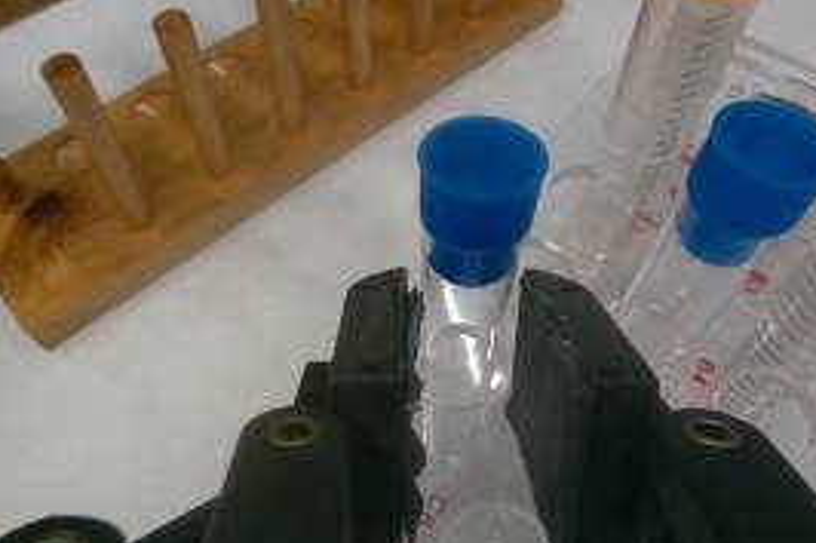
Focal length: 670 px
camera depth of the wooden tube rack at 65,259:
0.201 m.
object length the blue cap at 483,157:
0.018 m.
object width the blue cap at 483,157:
0.012 m.
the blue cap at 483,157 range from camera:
0.071 m.
